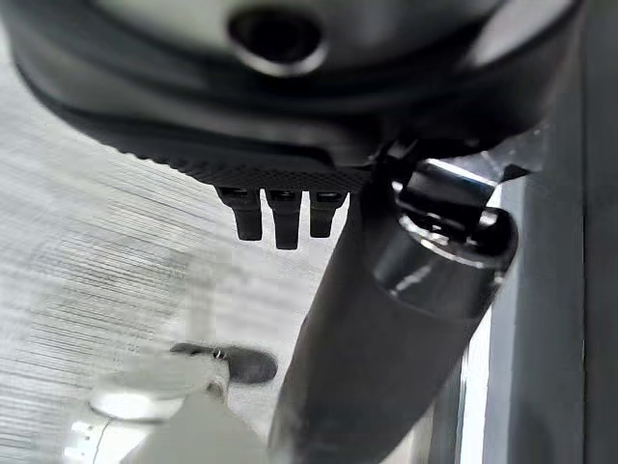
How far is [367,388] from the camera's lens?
0.293ft

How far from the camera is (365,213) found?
0.080 metres

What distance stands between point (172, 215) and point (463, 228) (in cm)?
49.7

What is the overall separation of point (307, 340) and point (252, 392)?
463mm

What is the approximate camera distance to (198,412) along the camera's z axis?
0.686 ft

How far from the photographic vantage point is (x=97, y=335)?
434 mm

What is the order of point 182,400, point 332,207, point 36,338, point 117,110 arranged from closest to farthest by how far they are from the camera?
point 117,110 → point 332,207 → point 182,400 → point 36,338

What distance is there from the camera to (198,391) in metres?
0.257

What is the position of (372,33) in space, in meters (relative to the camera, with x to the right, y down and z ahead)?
(0.007, -0.031, 0.043)

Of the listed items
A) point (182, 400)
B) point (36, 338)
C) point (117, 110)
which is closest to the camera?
point (117, 110)

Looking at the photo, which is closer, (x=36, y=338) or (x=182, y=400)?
(x=182, y=400)

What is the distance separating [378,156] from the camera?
68 millimetres

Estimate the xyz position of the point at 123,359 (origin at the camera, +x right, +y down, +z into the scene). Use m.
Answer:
(-0.304, 0.175, 0.441)

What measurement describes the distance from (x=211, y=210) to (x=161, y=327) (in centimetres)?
20.3

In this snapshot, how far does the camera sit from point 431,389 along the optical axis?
8.4 cm

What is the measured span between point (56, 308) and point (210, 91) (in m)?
0.536

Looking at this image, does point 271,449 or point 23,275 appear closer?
point 271,449

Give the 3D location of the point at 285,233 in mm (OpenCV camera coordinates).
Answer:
(-25, -6, 186)

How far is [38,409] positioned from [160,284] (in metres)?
0.225

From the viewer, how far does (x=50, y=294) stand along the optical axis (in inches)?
16.56

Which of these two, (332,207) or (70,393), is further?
(70,393)

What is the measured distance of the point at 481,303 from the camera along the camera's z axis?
73 millimetres

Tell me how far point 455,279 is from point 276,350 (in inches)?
19.53
